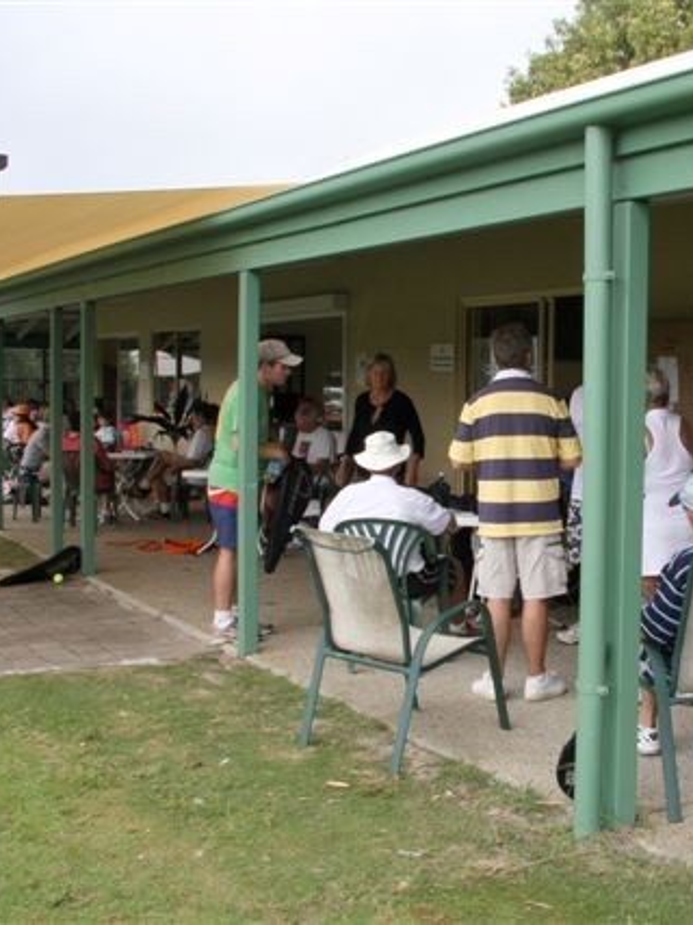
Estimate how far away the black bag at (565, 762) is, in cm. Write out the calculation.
Edge pixels: (574, 732), (571, 800)
Physical span ≈ 21.7 cm
Span in pixels = √((574 − 571)² + (800 − 732)²) = 68 px
Focal length ≈ 1230 px
Distance = focal length × physical span / span in pixels = 1230 × 21.7 / 68 = 392.5 cm
